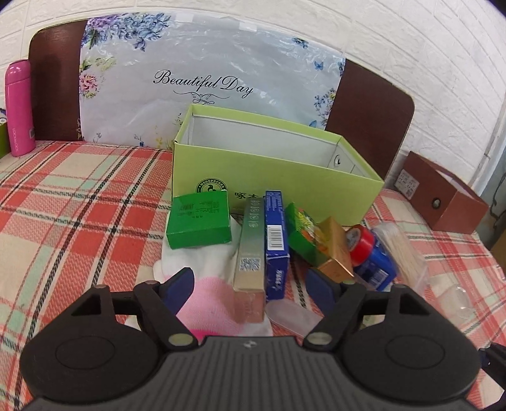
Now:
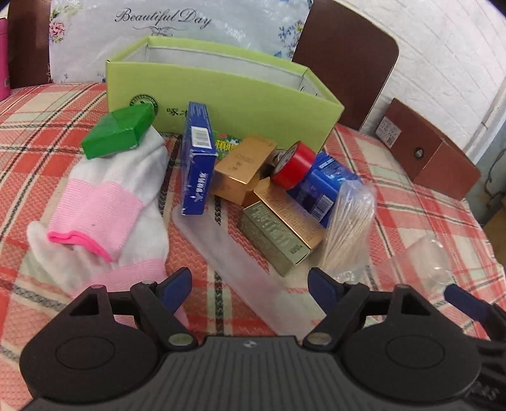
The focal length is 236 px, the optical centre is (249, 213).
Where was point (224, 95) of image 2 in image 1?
[290, 182]
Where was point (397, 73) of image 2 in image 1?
[412, 126]
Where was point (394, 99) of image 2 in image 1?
[411, 151]
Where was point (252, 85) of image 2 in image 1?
[315, 172]
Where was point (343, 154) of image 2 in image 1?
[376, 216]
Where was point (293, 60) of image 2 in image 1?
[326, 128]
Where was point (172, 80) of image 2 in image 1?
[244, 168]
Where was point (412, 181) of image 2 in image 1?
[431, 229]
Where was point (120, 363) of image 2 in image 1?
on the gripper
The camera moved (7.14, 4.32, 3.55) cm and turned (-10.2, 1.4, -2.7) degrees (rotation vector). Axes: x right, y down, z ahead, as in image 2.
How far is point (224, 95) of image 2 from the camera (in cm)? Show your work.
In image 1: (290, 182)
Lens distortion: too large to triangulate
Depth: about 22.8 cm
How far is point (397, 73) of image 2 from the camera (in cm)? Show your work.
In image 1: (412, 126)
Lens distortion: too large to triangulate
Depth: about 38.2 cm
